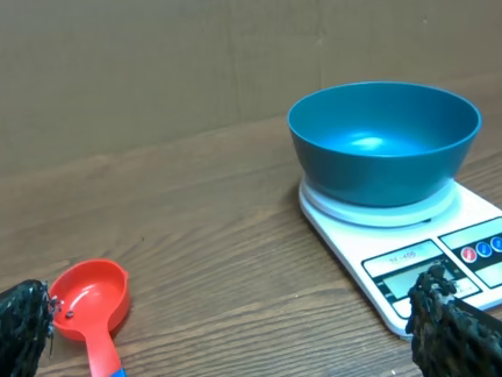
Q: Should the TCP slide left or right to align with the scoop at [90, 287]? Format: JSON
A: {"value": "left"}
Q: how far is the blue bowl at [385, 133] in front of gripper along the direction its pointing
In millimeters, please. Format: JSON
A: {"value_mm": 324}
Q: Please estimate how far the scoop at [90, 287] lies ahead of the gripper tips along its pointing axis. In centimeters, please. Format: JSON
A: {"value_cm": 17.3}
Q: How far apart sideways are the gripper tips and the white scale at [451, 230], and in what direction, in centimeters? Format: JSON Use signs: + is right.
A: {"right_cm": 18.3}
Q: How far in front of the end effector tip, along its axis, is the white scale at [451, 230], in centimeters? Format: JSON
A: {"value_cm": 19.2}
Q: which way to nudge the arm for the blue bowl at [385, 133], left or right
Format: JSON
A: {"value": "right"}
